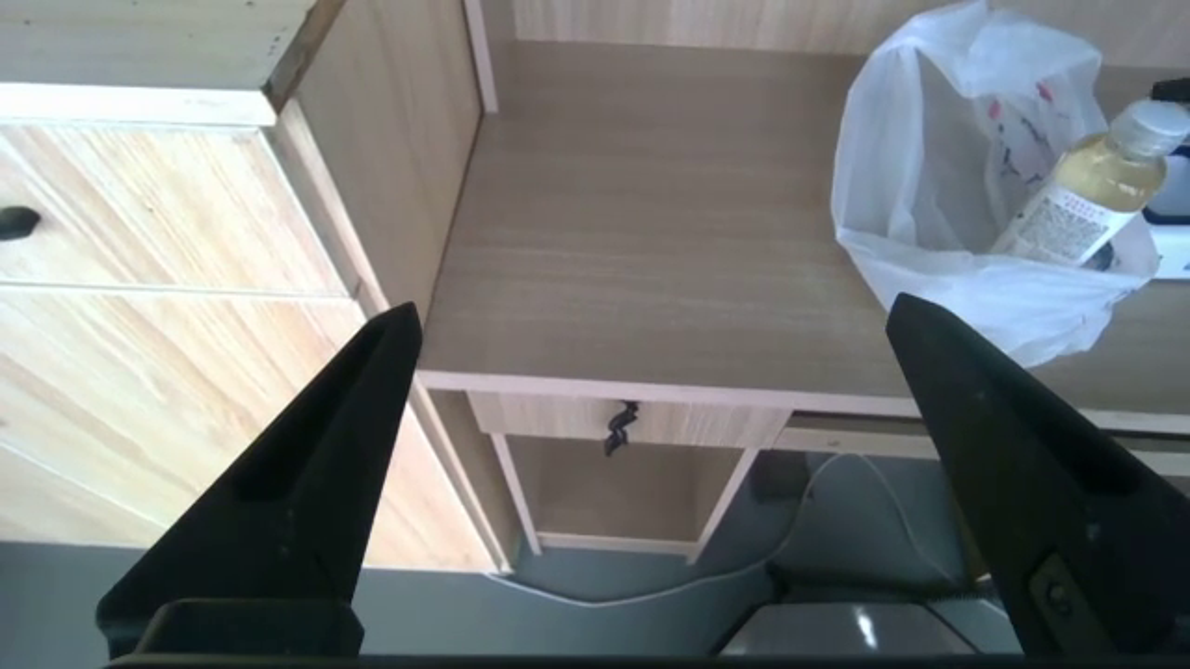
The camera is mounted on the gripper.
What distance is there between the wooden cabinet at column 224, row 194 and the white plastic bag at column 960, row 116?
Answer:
24.3 in
